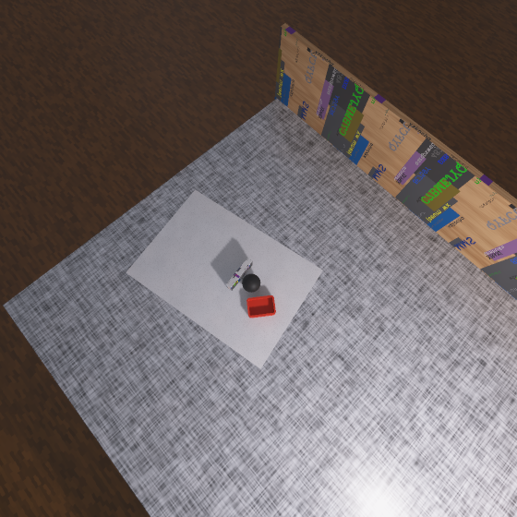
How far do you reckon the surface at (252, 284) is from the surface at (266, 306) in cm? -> 8.5 cm.
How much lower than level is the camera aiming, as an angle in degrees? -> 73°.
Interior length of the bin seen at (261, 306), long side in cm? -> 7.3 cm.
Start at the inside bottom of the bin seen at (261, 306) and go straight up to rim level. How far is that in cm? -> 1.9 cm.
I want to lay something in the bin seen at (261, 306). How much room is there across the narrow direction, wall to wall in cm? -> 4.8 cm.
